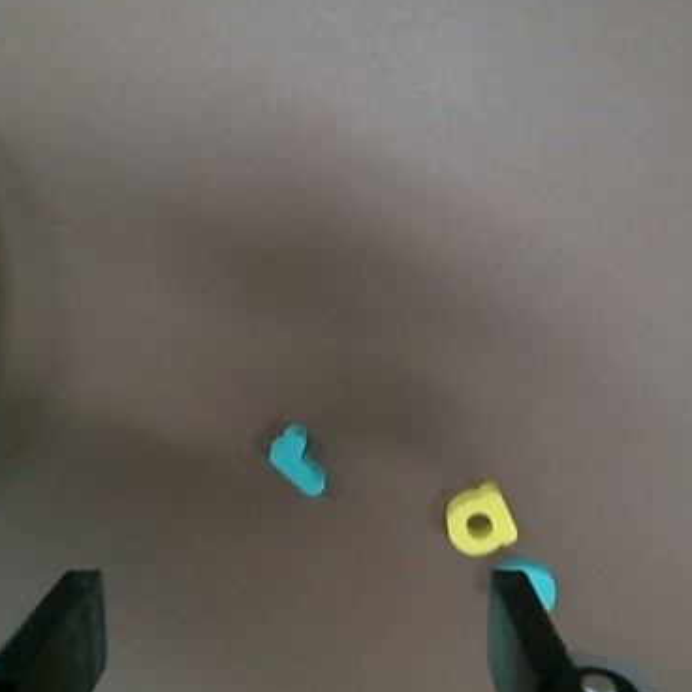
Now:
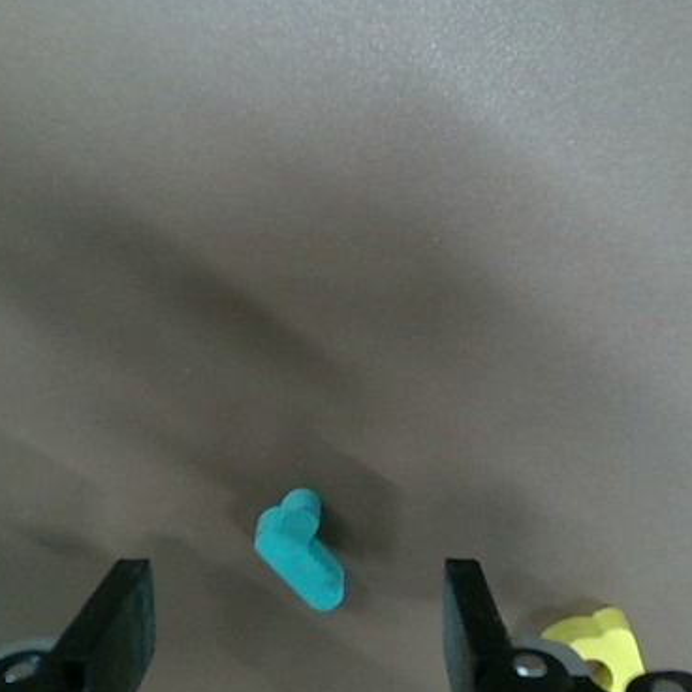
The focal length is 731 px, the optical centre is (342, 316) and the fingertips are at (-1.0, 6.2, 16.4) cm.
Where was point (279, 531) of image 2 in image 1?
[283, 450]
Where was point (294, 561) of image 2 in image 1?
[292, 467]
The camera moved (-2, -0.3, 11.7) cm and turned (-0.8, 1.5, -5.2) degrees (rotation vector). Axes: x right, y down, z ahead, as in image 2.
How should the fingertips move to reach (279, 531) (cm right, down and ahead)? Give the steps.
Match in image 1: (283, 450)
Lens distortion: small
Without the rotation = (283, 450) rotated by (0.8, -1.5, 5.2) degrees = (252, 433)
Parallax in y = 433 - 531 = -98 px
Pixels from centre = 433 - 316 = 117 px
Depth = (focal length * move down - pixels from centre * move ahead) / parallax = (731 * (-0.3) - 117 * 11.7) / (-98) = (-219.3 - 1368.9) / (-98) = -1588.2 / (-98) = 16.2 cm
Right of the camera = (x - centre x) * depth / focal length = (279 - 342) * 16.2 / 731 = -1.4 cm
Down from the camera = (y - centre y) * depth / focal length = (531 - 316) * 16.2 / 731 = 4.8 cm
Offset = (right, down, depth) - fingertips = (-1.4, 4.8, 16.2) - (-1.0, 6.2, 16.4) = (-0.4, -1.4, -0.2) cm
Would the fingertips close on that exact spot? maybe
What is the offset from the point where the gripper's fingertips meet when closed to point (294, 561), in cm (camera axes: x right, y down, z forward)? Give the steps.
Match in image 1: (292, 467)
Lens distortion: small
Without the rotation = (292, 467) rotated by (0.8, -1.5, 5.2) degrees = (260, 451)
Parallax in y = 451 - 561 = -110 px
Pixels from centre = 451 - 316 = 135 px
Depth = (focal length * move down - pixels from centre * move ahead) / parallax = (731 * (-0.3) - 135 * 11.7) / (-110) = (-219.3 - 1579.5) / (-110) = -1798.8 / (-110) = 16.4 cm
Right of the camera = (x - centre x) * depth / focal length = (294 - 342) * 16.4 / 731 = -1.1 cm
Down from the camera = (y - centre y) * depth / focal length = (561 - 316) * 16.4 / 731 = 5.5 cm
Offset = (right, down, depth) - fingertips = (-1.1, 5.5, 16.4) - (-1.0, 6.2, 16.4) = (-0.1, -0.7, 0.0) cm
Would the fingertips close on that exact spot? yes
